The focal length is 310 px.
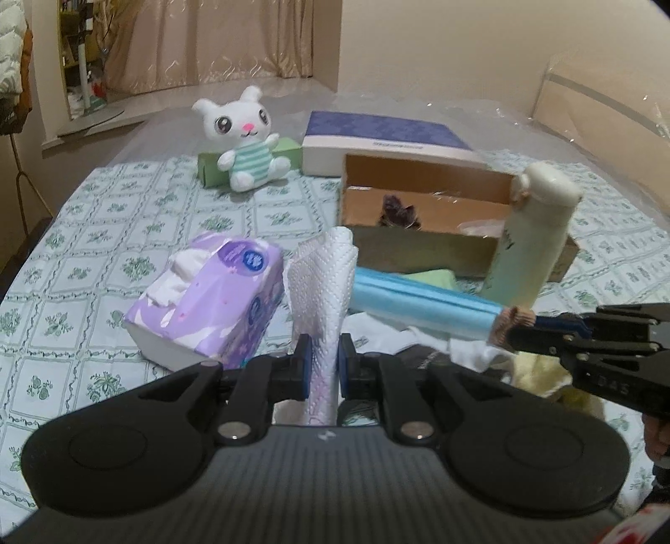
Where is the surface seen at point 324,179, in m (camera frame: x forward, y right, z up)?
(0.560, -0.002, 0.156)

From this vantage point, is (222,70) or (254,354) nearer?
(254,354)

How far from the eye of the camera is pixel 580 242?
1.467ft

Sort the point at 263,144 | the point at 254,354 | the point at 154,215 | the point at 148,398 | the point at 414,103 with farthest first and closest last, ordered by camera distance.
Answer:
the point at 414,103 > the point at 263,144 > the point at 154,215 > the point at 254,354 > the point at 148,398

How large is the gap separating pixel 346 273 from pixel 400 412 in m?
0.087

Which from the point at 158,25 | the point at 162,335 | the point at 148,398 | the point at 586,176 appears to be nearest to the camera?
the point at 148,398

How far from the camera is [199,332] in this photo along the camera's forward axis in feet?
0.709

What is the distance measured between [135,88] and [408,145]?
1972mm

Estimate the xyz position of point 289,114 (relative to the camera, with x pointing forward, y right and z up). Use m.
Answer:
(0.893, -0.114, 0.471)

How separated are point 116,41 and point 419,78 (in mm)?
1866

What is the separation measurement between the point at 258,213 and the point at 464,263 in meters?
0.300

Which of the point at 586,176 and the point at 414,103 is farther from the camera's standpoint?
the point at 414,103

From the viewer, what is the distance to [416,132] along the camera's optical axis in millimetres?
634

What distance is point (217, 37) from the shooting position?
1.488m

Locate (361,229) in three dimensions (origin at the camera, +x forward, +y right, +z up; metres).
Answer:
(0.337, 0.039, 0.038)

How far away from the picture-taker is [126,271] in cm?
34.2

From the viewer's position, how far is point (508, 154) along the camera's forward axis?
76.8cm

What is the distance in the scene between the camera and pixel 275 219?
45.1cm

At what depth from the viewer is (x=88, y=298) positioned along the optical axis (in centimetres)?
30.0

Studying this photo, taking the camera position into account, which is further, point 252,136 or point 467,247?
point 252,136

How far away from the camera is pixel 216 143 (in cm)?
45.6

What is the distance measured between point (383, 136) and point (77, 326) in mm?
617

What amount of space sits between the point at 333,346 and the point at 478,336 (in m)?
0.206
